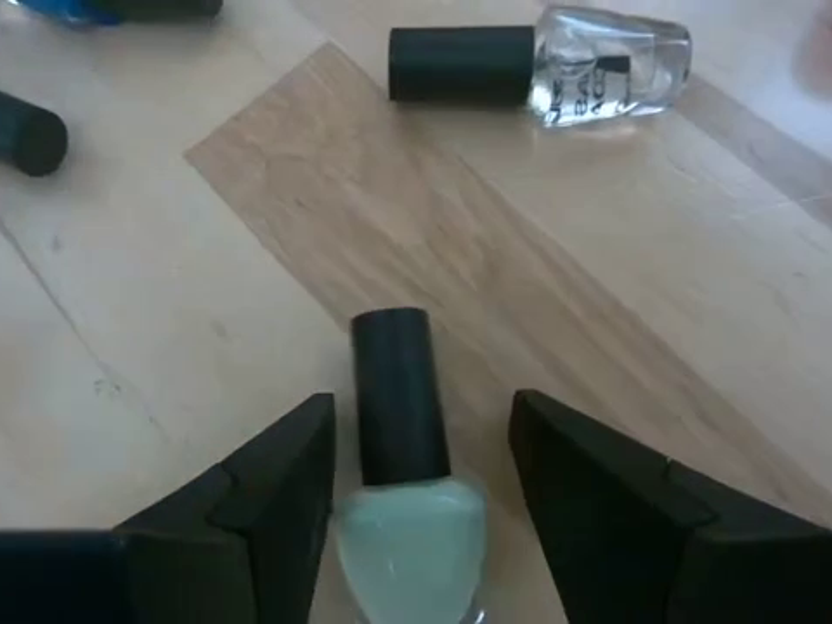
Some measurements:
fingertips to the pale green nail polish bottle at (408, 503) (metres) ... 0.02
